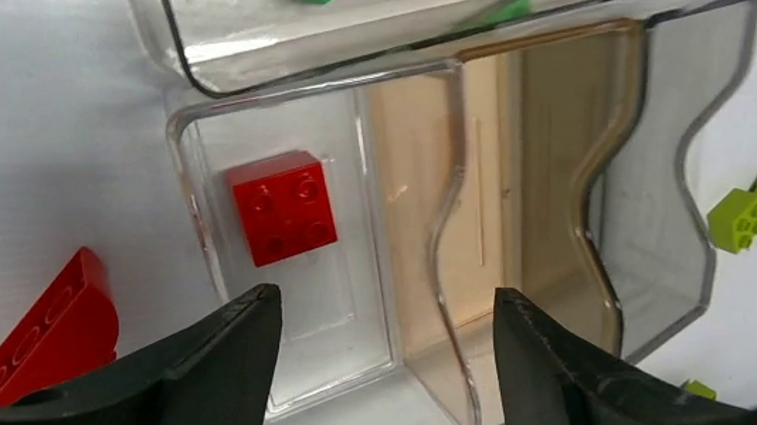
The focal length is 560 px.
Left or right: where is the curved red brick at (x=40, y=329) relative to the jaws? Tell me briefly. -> From the hand's current position, the curved red brick at (x=40, y=329) is to the left.
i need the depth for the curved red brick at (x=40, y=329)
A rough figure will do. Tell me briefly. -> The z-distance from the camera to the curved red brick at (x=40, y=329) is 171mm.
